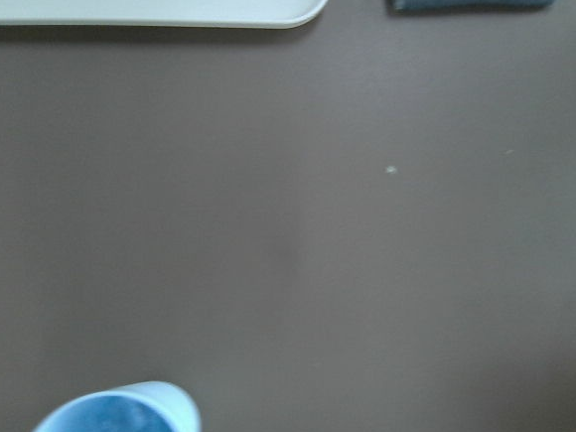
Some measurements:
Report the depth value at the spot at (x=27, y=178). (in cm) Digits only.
30.3
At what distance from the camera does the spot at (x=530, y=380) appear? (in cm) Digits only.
29.3
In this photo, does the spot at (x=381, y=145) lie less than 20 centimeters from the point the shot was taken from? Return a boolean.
false
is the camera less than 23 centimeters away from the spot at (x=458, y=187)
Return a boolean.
false
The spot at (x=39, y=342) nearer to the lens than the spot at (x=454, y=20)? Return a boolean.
true
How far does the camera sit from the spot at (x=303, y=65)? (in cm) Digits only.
32.1
